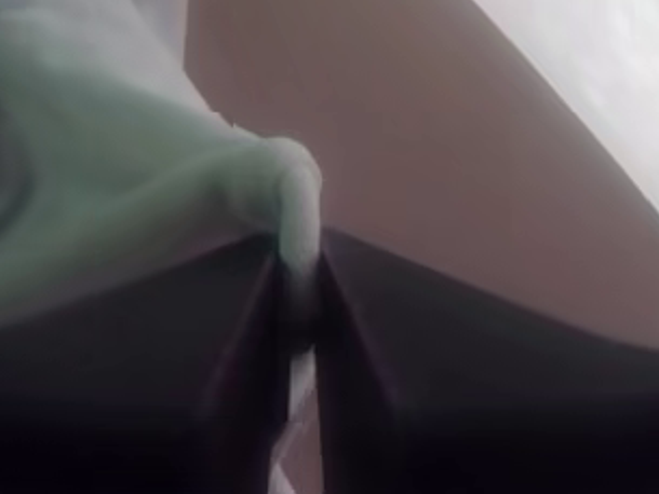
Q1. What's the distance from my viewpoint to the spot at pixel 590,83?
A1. 28.8 inches.

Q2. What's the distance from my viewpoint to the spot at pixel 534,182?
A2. 20.2 inches.

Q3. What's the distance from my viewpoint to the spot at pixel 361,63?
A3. 20.7 inches.

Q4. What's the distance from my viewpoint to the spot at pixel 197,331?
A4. 2.5 inches.

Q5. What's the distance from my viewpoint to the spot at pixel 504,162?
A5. 20.3 inches.

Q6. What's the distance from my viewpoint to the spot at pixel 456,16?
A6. 22.1 inches.

